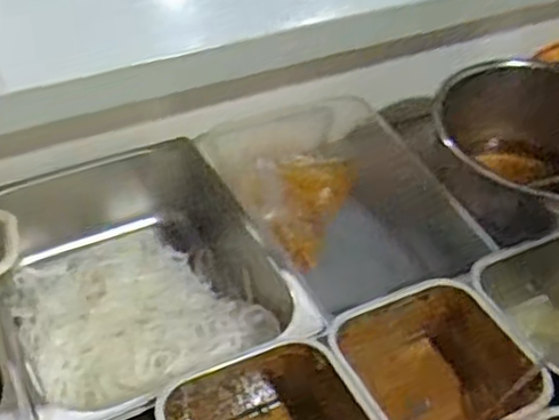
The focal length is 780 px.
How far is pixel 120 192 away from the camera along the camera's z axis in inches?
34.73

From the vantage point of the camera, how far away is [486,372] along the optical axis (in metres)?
0.725

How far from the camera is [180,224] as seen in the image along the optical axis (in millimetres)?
903

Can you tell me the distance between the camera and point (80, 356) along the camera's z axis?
0.734 meters

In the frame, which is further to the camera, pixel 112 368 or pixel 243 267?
pixel 243 267

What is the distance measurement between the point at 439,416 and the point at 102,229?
1.376ft

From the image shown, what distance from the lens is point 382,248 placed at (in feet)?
3.276

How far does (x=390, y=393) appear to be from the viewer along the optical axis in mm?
740

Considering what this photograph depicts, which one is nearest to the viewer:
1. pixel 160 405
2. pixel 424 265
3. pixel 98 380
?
pixel 160 405

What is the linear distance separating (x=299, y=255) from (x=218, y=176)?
0.128 m

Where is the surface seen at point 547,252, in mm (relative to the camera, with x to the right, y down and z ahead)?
(293, 47, 850)

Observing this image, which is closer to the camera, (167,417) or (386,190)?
(167,417)

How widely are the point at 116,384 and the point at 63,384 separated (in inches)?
1.91

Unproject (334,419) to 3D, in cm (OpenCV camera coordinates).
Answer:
(4.7, 17.8, 66.3)

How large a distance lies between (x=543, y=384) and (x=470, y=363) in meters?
0.082

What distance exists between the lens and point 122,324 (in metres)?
0.754

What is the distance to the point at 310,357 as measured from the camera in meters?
0.673

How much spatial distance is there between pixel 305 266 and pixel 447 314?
19.8 centimetres

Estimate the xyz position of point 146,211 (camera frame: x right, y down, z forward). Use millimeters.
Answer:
(-151, 2, 894)

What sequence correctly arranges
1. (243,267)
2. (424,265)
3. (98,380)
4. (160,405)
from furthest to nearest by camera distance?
1. (424,265)
2. (243,267)
3. (98,380)
4. (160,405)

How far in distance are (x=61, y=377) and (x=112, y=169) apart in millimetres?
248

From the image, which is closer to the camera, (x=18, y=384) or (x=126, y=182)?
(x=18, y=384)

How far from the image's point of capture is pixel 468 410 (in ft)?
2.419
